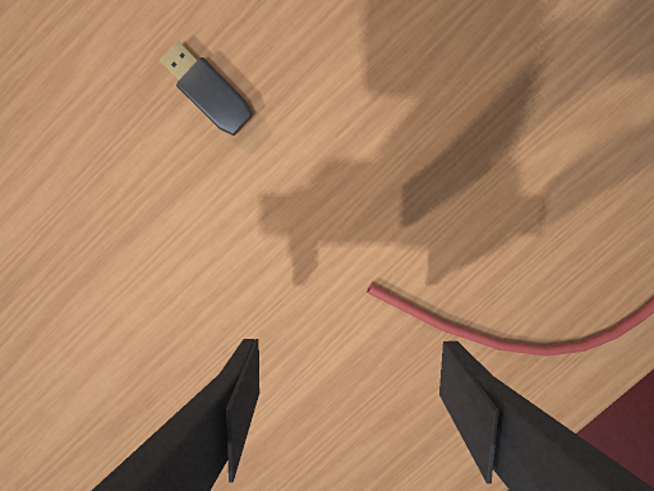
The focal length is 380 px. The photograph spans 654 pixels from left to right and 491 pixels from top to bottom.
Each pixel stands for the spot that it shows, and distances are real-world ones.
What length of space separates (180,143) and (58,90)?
58 mm

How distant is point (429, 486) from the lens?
0.21 meters

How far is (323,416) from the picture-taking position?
8.01 inches

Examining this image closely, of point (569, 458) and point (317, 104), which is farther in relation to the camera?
point (317, 104)

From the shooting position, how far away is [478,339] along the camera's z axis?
194 millimetres

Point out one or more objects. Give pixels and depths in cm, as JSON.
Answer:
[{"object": "USB stick", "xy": [207, 90], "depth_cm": 16.7}]

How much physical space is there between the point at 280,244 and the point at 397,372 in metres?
0.09

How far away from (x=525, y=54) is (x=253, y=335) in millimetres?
191

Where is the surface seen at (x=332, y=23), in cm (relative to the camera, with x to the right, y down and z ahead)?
(0.3, -10.1, 17.2)

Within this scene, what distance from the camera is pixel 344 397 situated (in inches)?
7.96

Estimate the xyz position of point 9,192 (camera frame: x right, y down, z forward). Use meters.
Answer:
(-0.150, -0.025, 0.177)

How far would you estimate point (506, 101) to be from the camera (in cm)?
18.1

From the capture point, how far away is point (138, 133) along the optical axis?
176mm

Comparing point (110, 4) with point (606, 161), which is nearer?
point (110, 4)

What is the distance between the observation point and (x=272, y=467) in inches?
8.15

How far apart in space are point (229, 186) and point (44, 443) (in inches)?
6.63

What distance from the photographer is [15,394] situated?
193mm

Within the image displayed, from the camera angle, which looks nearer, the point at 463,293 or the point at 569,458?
the point at 569,458
